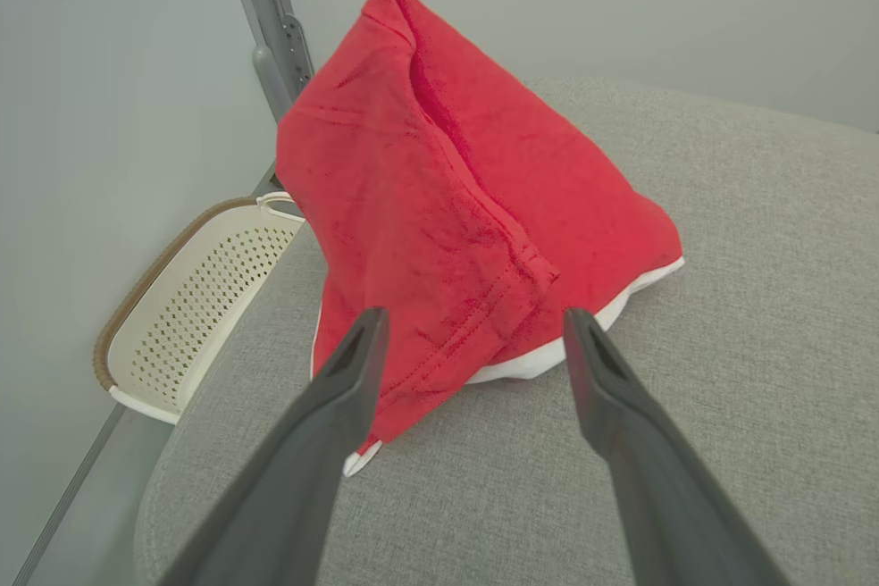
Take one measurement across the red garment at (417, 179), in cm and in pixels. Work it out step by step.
Physical size ~ 14.7 cm
Endpoints: (335, 54), (529, 350)
Size in pixels = sqrt((529 - 335)**2 + (350 - 54)**2) = 354 px
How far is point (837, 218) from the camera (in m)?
0.295
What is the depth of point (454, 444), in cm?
21.9
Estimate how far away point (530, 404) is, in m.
0.227
